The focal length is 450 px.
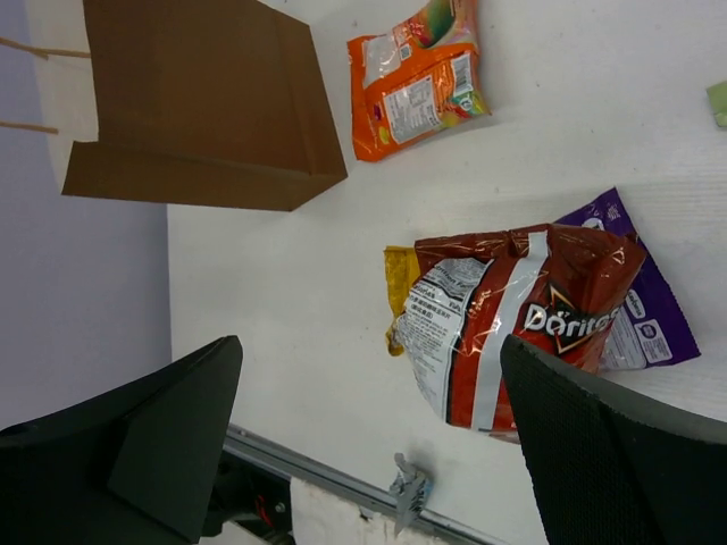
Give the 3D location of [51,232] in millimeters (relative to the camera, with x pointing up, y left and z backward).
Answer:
(78, 530, -729)

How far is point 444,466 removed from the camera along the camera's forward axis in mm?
462

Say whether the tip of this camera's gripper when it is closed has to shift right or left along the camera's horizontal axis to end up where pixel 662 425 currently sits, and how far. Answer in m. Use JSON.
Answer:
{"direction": "right", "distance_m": 0.047}

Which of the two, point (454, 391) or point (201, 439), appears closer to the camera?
point (201, 439)

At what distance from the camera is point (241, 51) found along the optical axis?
0.446 metres

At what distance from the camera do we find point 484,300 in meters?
0.280

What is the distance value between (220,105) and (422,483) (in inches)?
16.36

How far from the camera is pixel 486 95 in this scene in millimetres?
410

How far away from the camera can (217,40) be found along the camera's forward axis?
16.70 inches

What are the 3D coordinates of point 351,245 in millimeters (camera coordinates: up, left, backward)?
(40, 25, -529)

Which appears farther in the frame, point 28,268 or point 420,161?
point 28,268

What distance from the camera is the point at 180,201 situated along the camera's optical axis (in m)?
0.460

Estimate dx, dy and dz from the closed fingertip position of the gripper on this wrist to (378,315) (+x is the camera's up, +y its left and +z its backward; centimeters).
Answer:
(-2.2, -0.8, -35.8)

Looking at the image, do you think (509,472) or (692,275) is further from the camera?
(509,472)

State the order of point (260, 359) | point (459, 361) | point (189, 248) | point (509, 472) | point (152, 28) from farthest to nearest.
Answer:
point (189, 248) > point (260, 359) > point (509, 472) > point (152, 28) > point (459, 361)

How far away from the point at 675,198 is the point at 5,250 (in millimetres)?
868

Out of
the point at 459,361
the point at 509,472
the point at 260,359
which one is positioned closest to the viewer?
the point at 459,361

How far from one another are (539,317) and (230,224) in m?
0.548

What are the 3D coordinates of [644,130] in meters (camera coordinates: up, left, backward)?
(0.112, -0.204, -0.332)

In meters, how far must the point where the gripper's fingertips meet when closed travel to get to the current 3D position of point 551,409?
0.063

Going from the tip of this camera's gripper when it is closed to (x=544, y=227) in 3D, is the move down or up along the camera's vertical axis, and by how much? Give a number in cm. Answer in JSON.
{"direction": "up", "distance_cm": 5.1}

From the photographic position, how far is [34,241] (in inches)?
28.00

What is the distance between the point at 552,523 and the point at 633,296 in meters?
0.267

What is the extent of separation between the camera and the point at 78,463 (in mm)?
67

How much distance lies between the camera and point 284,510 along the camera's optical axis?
619 millimetres

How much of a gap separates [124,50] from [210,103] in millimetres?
76

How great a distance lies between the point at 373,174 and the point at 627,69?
0.847 feet
